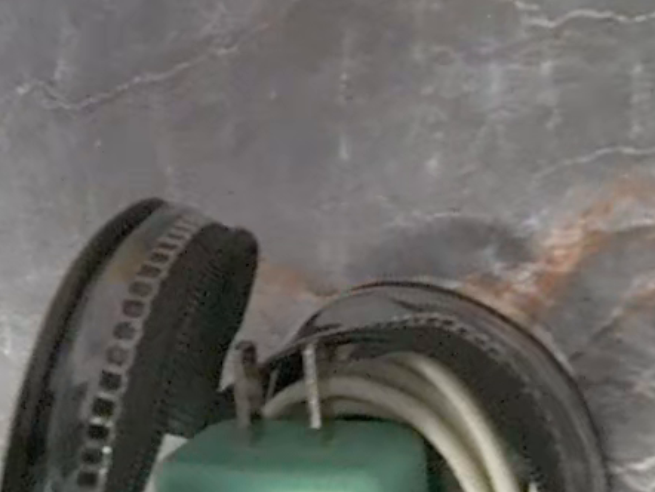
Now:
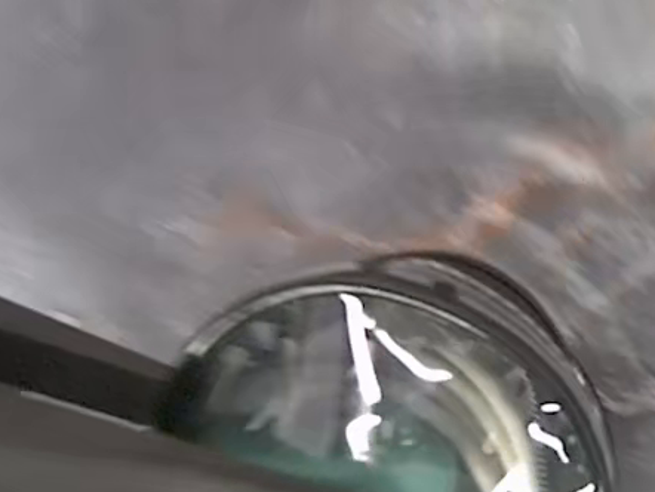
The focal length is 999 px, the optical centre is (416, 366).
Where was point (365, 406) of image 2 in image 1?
moved
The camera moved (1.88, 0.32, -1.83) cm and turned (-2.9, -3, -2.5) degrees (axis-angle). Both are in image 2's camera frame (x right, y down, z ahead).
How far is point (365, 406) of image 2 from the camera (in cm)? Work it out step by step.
In image 1: it moved, so can't triangulate
Depth ~ 15.1 cm
